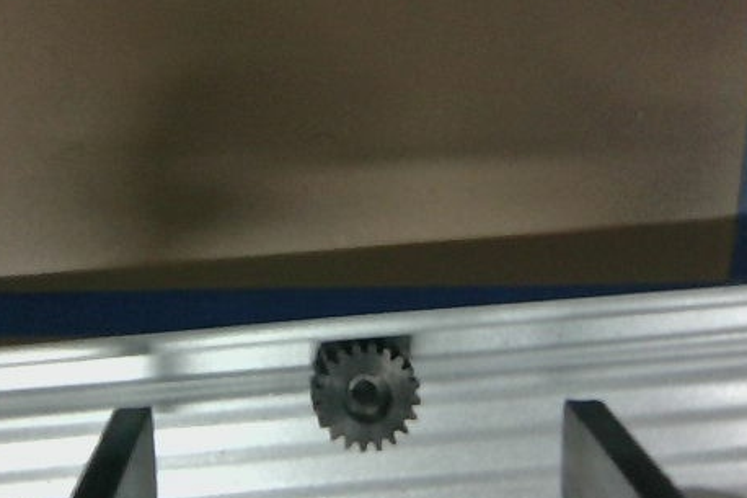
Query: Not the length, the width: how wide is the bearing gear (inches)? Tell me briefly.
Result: Maybe 0.8 in.
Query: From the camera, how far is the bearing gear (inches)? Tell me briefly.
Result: It's about 5.9 in away.
